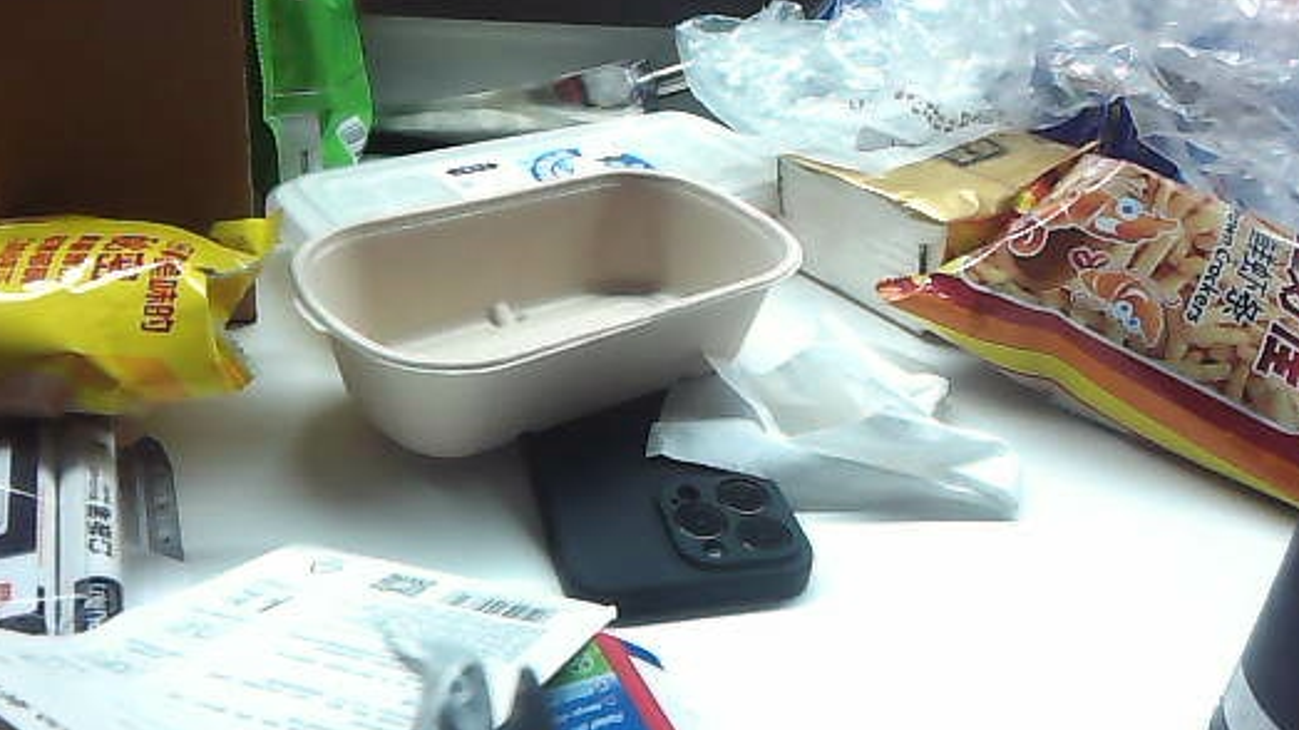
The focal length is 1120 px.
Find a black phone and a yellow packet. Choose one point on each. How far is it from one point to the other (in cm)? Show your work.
Black phone: pixel (661, 530), depth ~ 35.5 cm
Yellow packet: pixel (13, 314), depth ~ 33.0 cm
Offset across the image ~ 20.3 cm
Depth offset = 35.5 - 33.0 = 2.5 cm
Distance = sqrt(offset across the image**2 + depth offset**2) = sqrt(20.3**2 + 2.5**2) = 20.5 cm
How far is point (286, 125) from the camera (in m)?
0.53
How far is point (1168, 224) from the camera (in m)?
0.43
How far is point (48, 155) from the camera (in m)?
0.41
